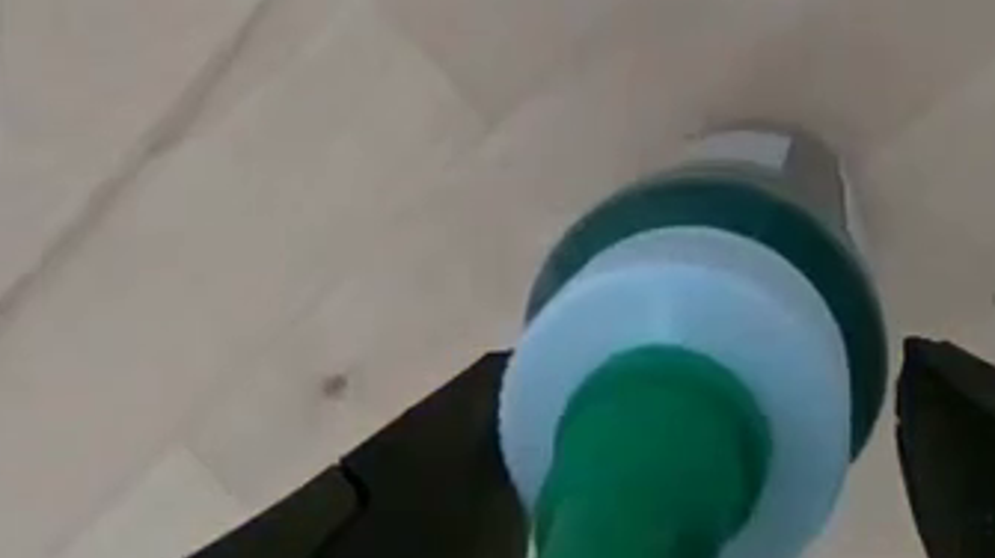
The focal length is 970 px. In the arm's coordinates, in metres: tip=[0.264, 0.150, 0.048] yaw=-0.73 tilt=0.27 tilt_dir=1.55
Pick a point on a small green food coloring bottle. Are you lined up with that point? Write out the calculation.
Small green food coloring bottle: pixel (699, 369)
Going straight down, the gripper lands at: (709, 366)
Error right in the image ≈ 0.002 m
Error up in the image ≈ 0.010 m
Image right, in the arm's axes = (cos(yaw), sin(yaw)) = (cos(-0.73), sin(-0.73)) = (0.745, -0.667)
Image up, in the arm's axes = (-sin(yaw), cos(yaw)) = (0.667, 0.745)
Move = error right * image right + error up * image up = 0.002 * (0.745, -0.667) + 0.010 * (0.667, 0.745) = (0.008, 0.006) m
New position = tip + move = (0.264, 0.150) + (0.008, 0.006) = (0.272, 0.156) m
Length of the move = sqrt(0.008^2 + 0.006^2) = 0.010 m
Lined up (within 0.02 m)? 0.010 < 0.02, so yes
